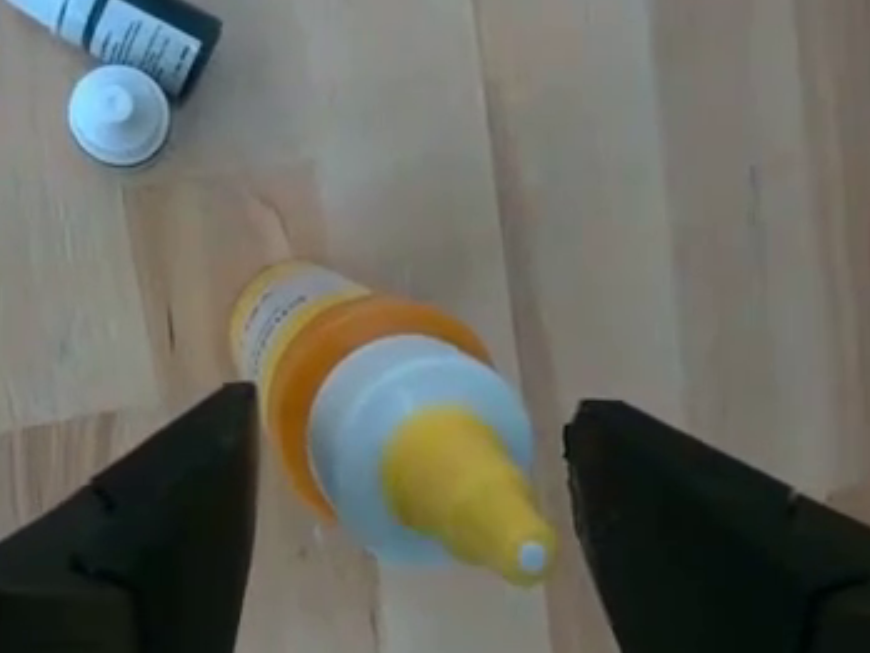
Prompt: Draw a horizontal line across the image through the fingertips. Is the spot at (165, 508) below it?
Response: Yes.

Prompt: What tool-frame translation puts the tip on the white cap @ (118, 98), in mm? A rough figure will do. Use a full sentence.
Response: To touch the white cap @ (118, 98), the robot must shift its gripper 50 mm to the left, 38 mm up and 44 mm forward.

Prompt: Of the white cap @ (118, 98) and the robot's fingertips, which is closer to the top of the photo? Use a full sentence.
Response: The white cap @ (118, 98) is closer to the top edge than the robot's fingertips.

